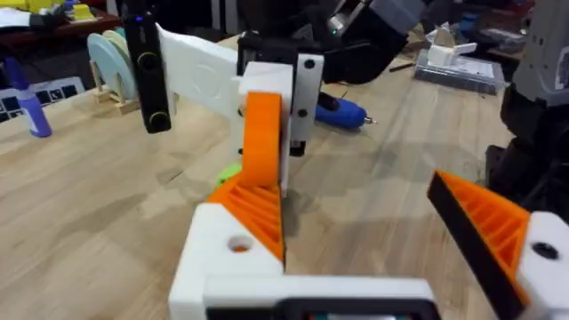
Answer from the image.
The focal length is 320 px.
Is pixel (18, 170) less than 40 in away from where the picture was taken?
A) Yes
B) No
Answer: A
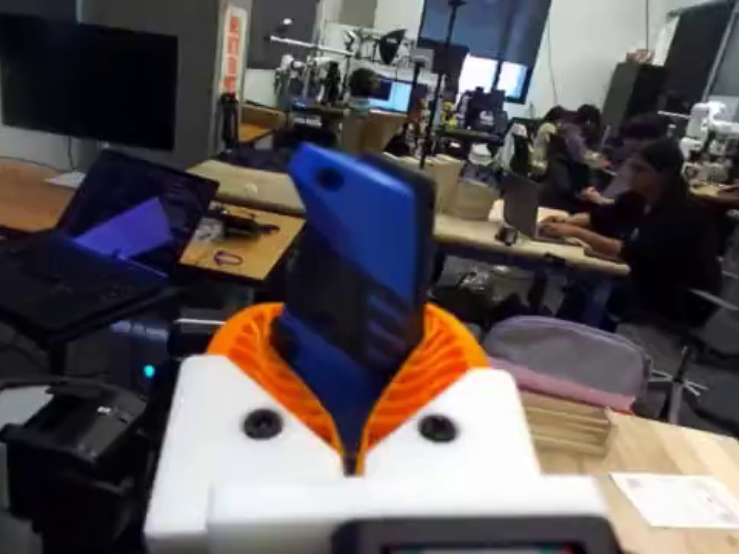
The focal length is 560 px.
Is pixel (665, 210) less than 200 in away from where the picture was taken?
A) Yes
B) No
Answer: A
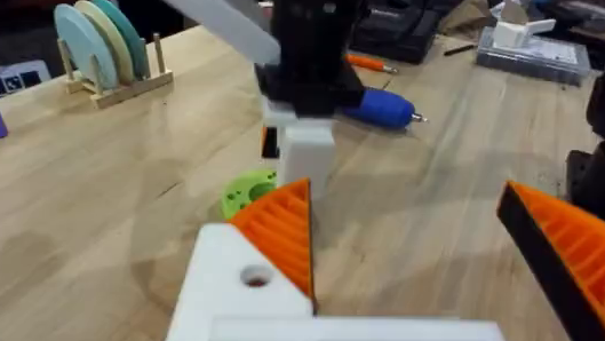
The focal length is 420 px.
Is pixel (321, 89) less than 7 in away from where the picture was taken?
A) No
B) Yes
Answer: A
